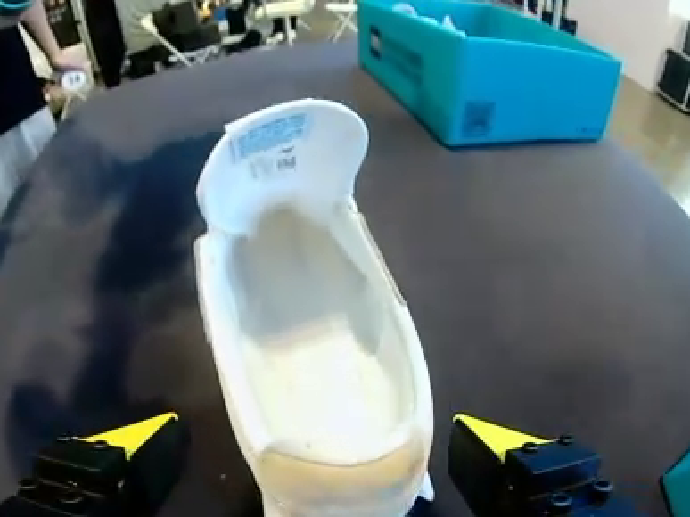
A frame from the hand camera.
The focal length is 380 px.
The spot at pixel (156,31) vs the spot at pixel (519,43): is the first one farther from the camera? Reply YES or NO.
YES.
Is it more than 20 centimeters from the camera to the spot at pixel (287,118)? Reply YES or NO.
NO.
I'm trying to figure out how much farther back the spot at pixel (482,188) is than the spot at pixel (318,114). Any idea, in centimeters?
24
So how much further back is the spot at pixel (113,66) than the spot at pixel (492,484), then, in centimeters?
276
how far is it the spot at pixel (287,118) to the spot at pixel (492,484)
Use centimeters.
14
